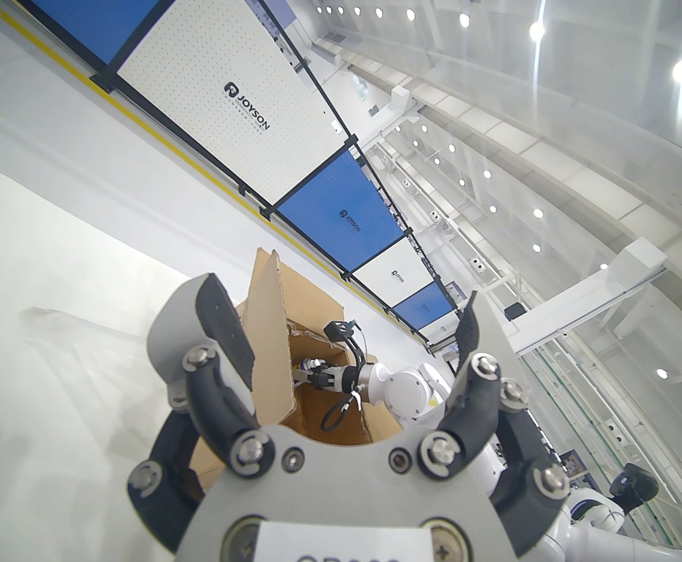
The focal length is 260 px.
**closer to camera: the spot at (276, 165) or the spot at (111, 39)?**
the spot at (111, 39)

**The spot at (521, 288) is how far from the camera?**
6.50 m

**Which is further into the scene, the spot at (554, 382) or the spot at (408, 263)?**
the spot at (554, 382)

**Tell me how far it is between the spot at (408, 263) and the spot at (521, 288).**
4.40 m

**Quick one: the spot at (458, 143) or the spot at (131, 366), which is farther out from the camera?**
the spot at (458, 143)

